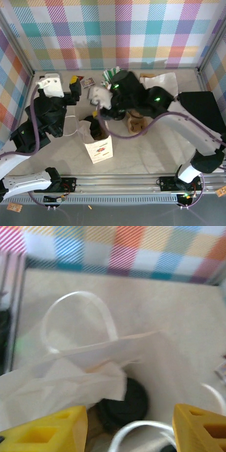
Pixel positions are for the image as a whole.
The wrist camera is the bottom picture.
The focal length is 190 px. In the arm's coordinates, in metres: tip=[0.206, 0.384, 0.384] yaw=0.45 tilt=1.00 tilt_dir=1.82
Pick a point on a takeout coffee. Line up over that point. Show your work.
Takeout coffee: pixel (129, 402)
Spot straight below the gripper: (77, 442)
Error right in the image ≈ 0.070 m
Error up in the image ≈ 0.058 m
Image right, in the arm's axes = (cos(yaw), sin(yaw)) = (cos(0.45), sin(0.45)) = (0.900, 0.435)
Image up, in the arm's axes = (-sin(yaw), cos(yaw)) = (-0.435, 0.900)
Move = error right * image right + error up * image up = 0.070 * (0.900, 0.435) + 0.058 * (-0.435, 0.900) = (0.038, 0.083) m
Target = tip + move = (0.206, 0.384) + (0.038, 0.083) = (0.244, 0.467) m
Length of the move = sqrt(0.038^2 + 0.083^2) = 0.091 m
Lined up to begin with (within 0.02 m)? 0.091 >= 0.02, so no
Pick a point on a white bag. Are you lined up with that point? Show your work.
White bag: pixel (61, 377)
Spot straight below the gripper: (77, 442)
Error right in the image ≈ -0.042 m
Error up in the image ≈ 0.058 m
Image right, in the arm's axes = (cos(yaw), sin(yaw)) = (cos(0.45), sin(0.45)) = (0.900, 0.435)
Image up, in the arm's axes = (-sin(yaw), cos(yaw)) = (-0.435, 0.900)
Move = error right * image right + error up * image up = -0.042 * (0.900, 0.435) + 0.058 * (-0.435, 0.900) = (-0.063, 0.034) m
Target = tip + move = (0.206, 0.384) + (-0.063, 0.034) = (0.143, 0.418) m
Length of the move = sqrt((-0.063)^2 + 0.034^2) = 0.072 m
Lined up (within 0.02 m)? 0.072 >= 0.02, so no
